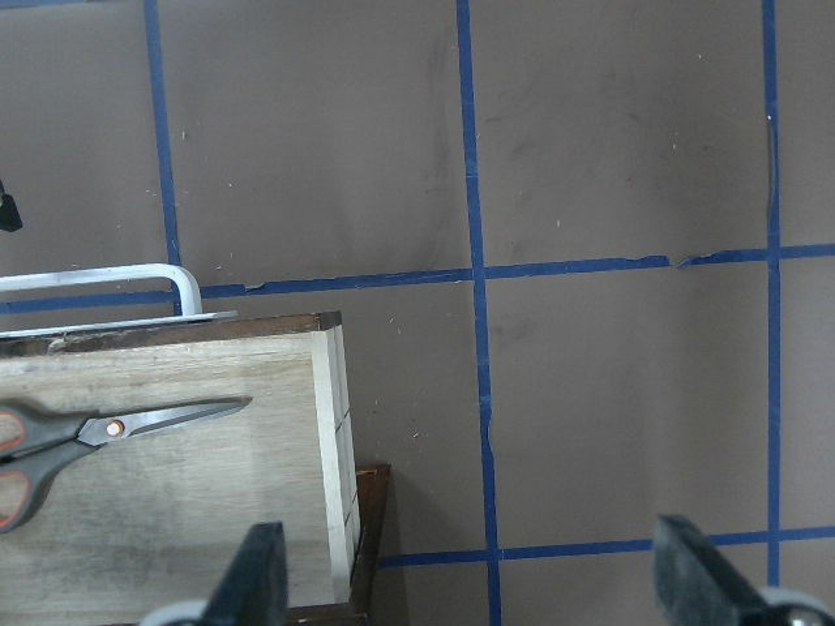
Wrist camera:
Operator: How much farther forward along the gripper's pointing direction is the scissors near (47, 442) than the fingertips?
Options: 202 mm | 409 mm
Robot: 202 mm
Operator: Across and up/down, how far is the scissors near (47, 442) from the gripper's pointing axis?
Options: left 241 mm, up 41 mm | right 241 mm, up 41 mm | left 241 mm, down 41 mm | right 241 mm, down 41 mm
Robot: left 241 mm, down 41 mm
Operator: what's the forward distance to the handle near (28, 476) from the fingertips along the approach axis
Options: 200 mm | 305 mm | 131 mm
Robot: 200 mm
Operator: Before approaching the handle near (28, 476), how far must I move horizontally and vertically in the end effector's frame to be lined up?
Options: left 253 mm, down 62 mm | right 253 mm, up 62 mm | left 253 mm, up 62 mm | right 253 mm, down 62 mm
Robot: left 253 mm, down 62 mm
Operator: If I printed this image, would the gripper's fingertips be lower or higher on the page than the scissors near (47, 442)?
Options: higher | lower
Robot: lower
